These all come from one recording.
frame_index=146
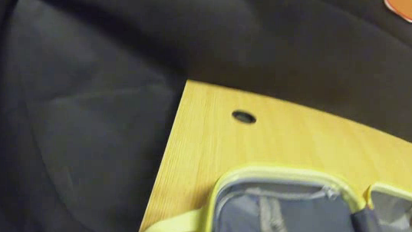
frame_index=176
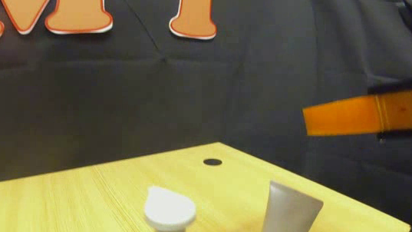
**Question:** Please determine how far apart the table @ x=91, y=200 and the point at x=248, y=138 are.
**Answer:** Roughly 631 millimeters.

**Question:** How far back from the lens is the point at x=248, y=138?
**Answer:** The depth is 923 millimeters.

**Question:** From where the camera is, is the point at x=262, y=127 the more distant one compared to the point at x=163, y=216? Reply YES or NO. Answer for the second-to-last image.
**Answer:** YES

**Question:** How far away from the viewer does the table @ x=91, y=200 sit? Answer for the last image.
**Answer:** Somewhere near 453 millimeters.

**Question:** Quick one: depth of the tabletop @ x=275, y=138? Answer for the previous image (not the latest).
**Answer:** Maybe 521 millimeters.

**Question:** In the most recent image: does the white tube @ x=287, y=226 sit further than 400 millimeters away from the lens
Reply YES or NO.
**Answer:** NO

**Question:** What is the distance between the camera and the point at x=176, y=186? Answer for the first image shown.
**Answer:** About 329 millimeters from the camera.

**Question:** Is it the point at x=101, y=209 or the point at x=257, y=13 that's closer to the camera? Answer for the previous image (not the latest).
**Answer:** It looks like the point at x=257, y=13 is nearer.

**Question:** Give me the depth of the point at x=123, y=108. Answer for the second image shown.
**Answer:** I'd estimate 650 millimeters.

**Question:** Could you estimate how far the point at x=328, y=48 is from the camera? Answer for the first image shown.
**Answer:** Maybe 558 millimeters.

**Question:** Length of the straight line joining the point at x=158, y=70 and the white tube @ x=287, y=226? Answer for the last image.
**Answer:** Somewhere around 579 millimeters.

